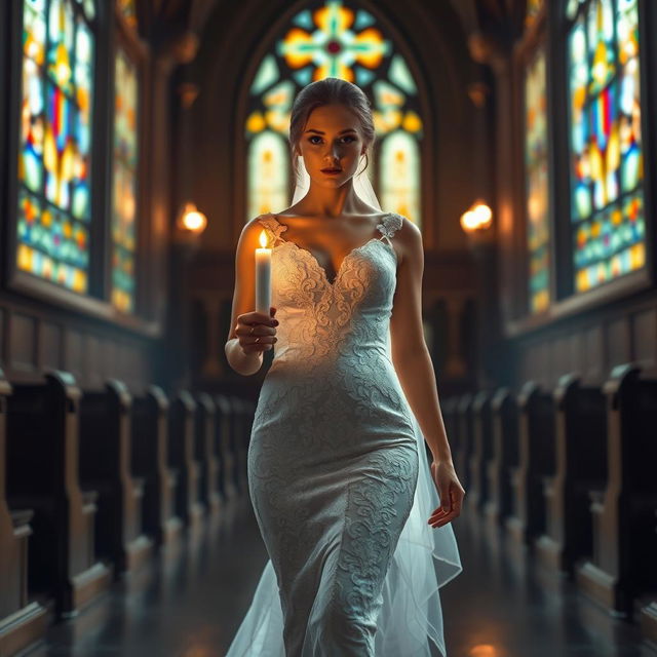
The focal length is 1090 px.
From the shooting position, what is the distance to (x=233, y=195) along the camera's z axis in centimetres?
1527

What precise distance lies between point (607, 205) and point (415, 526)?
7.53 metres

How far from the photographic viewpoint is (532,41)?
1319cm

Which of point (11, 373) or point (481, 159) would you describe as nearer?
point (11, 373)

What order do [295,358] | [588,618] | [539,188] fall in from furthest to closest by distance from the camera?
[539,188], [588,618], [295,358]

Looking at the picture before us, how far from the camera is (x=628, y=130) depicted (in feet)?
30.5

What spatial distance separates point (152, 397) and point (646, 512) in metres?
3.97

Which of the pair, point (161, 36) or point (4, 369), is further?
point (161, 36)

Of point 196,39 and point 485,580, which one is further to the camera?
point 196,39

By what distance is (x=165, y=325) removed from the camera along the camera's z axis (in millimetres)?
14047

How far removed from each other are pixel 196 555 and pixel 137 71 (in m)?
8.17

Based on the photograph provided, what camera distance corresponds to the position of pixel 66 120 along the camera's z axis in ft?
34.0

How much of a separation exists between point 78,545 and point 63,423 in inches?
26.4

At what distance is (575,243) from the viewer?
11.3 metres

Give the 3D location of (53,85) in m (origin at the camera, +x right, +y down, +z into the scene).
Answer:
(-2.49, -2.20, 9.89)

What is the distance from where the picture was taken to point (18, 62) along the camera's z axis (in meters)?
7.91

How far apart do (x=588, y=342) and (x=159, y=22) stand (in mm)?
7016

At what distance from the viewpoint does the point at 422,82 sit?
51.1 feet

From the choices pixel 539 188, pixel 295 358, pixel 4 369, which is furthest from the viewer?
pixel 539 188

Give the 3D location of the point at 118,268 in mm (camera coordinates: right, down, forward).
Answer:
(-2502, -716, 12992)

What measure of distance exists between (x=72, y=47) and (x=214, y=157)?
4915 mm

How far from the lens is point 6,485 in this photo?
18.0 feet

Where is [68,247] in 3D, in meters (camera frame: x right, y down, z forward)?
(-2.48, -0.77, 10.40)
